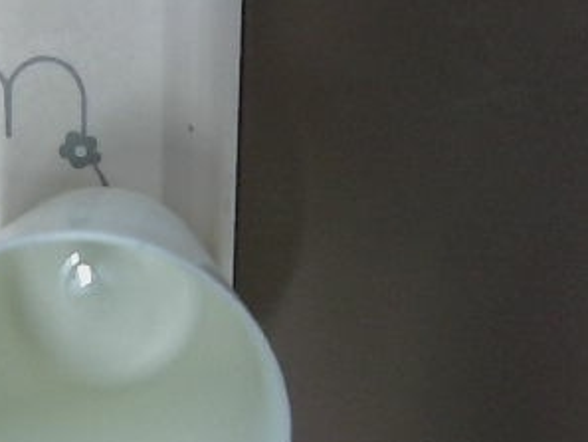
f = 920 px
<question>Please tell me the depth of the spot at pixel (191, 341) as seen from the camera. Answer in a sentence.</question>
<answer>The spot at pixel (191, 341) sits about 0.246 m away.</answer>
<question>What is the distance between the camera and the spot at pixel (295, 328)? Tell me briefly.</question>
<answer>0.257 m.</answer>
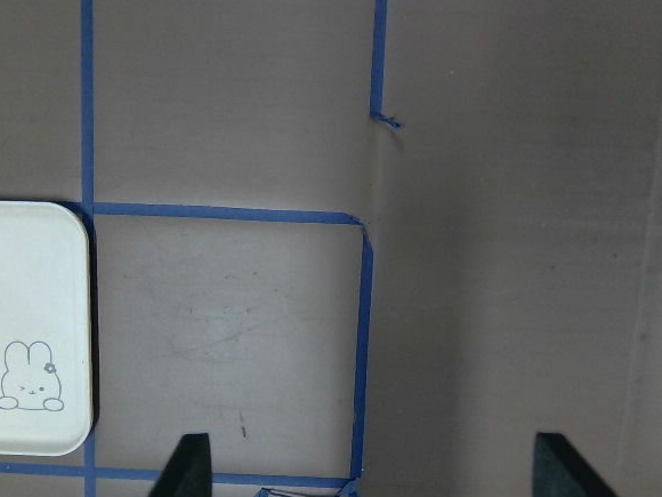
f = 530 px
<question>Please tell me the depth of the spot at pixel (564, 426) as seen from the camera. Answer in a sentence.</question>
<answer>The spot at pixel (564, 426) sits about 0.469 m away.</answer>
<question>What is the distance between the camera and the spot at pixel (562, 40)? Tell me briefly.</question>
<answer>0.434 m.</answer>
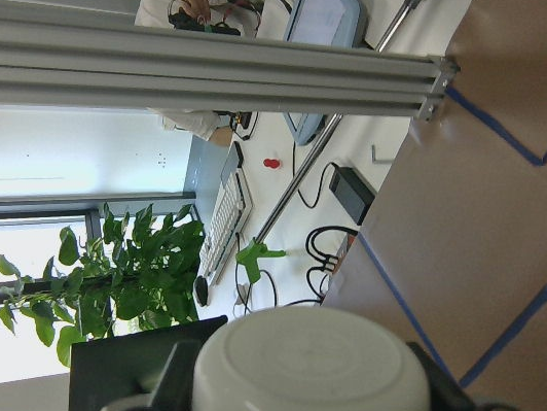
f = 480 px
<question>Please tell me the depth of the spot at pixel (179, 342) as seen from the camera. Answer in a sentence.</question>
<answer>The spot at pixel (179, 342) sits about 1.008 m away.</answer>
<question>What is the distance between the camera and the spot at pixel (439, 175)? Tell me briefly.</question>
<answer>0.542 m.</answer>
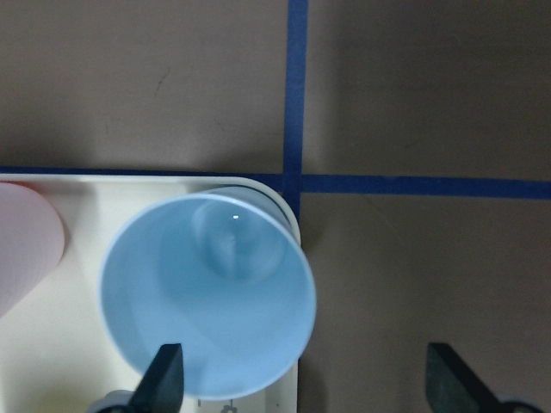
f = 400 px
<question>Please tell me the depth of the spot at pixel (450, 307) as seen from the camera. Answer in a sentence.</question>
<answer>The spot at pixel (450, 307) sits about 0.224 m away.</answer>
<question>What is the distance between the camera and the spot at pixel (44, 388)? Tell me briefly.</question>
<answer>0.244 m.</answer>
